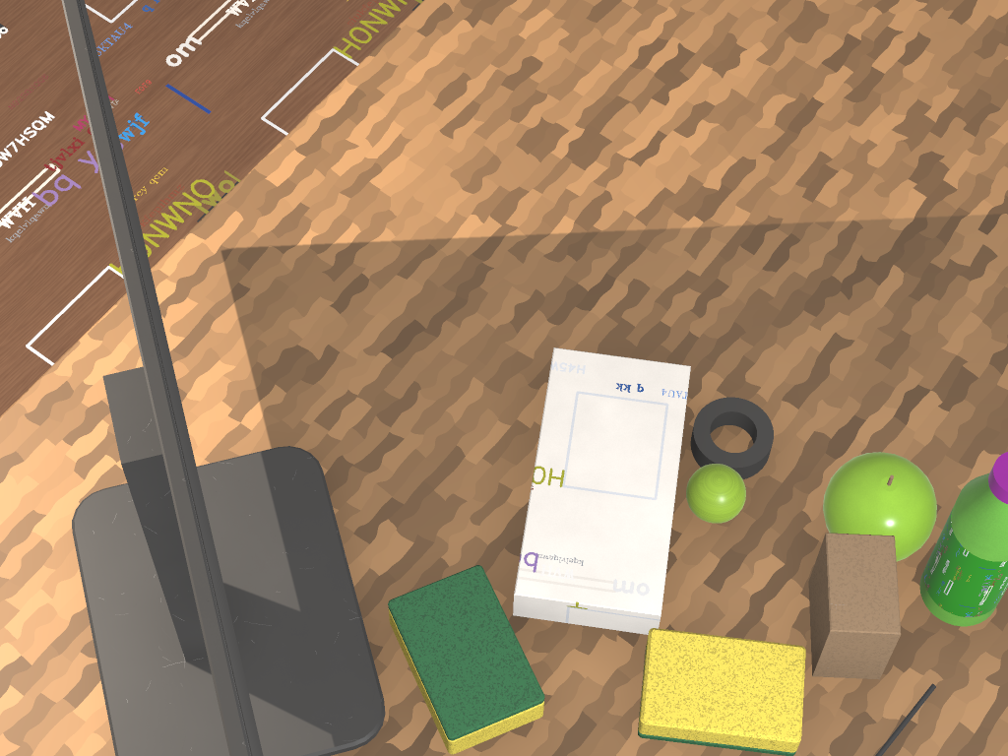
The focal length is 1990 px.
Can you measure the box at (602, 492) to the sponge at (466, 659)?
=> About 0.15 m.
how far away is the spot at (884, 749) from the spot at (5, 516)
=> About 0.59 m.
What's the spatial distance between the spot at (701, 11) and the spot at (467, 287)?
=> About 0.32 m.
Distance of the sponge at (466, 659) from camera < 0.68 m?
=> No.
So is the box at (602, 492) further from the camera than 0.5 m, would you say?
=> Yes.
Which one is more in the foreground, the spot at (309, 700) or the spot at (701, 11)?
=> The spot at (309, 700).
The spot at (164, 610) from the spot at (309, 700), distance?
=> About 0.11 m.
